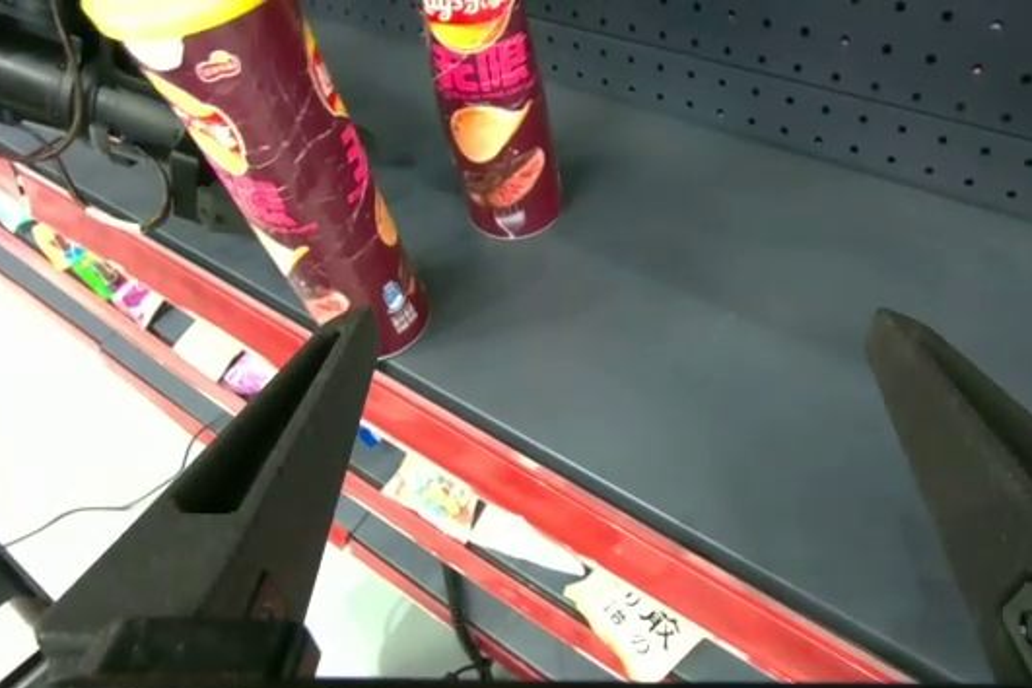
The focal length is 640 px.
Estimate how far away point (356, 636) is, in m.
1.134
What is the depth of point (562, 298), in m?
0.389
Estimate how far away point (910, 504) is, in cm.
29.3
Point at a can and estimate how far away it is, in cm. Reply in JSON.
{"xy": [484, 67], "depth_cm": 31.8}
